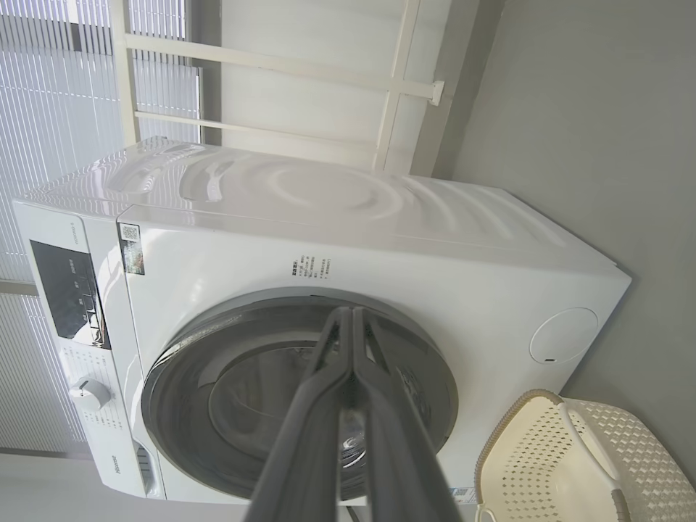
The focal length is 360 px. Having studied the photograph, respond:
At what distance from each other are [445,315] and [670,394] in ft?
0.95

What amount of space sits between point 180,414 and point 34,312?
4.487 feet

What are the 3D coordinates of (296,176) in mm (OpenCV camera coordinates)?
(-93, -149, 619)

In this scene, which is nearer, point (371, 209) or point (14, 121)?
point (371, 209)

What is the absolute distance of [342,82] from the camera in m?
1.05

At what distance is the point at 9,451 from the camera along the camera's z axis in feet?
5.76

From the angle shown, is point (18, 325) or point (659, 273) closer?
point (659, 273)

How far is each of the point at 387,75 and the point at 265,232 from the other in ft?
2.81

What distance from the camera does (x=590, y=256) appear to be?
1.708 ft

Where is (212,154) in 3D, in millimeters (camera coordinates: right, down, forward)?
(-256, -199, 652)

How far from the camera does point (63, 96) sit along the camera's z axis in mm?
1061

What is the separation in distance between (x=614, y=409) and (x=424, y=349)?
26.2 centimetres

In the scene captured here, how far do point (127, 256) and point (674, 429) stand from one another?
0.69 metres

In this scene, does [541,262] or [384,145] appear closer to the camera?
[541,262]

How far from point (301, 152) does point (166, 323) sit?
82.5cm

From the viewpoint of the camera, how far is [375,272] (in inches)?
17.33

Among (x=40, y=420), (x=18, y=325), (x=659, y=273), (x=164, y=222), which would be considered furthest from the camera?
(x=40, y=420)

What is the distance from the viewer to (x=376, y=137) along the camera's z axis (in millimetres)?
1138

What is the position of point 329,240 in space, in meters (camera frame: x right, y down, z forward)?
(-0.023, -0.025, 0.426)

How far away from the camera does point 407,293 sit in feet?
1.51

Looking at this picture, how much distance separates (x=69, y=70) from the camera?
1031mm

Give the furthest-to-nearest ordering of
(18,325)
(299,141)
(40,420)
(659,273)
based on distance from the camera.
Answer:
(40,420)
(18,325)
(299,141)
(659,273)

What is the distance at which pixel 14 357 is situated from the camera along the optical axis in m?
1.48
